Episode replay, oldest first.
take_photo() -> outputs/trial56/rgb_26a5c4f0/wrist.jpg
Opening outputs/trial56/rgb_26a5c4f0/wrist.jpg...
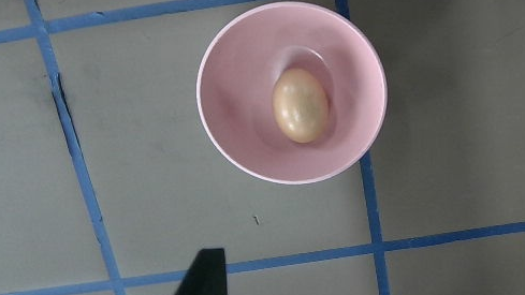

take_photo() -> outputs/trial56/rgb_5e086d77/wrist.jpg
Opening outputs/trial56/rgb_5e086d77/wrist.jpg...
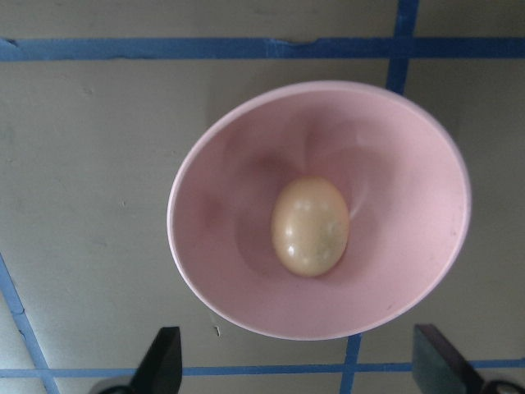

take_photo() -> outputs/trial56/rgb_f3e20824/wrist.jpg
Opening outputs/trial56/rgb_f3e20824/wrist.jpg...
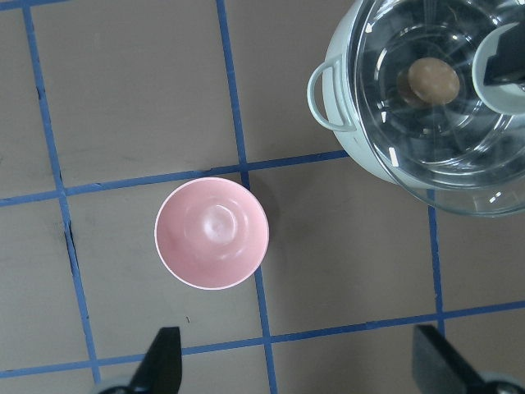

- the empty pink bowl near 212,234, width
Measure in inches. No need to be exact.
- approximately 5 inches
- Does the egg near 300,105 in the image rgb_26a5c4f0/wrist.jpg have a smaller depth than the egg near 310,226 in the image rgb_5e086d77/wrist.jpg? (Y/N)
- N
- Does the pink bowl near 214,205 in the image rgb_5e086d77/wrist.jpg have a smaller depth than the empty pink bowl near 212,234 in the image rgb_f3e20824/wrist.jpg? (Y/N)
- Y
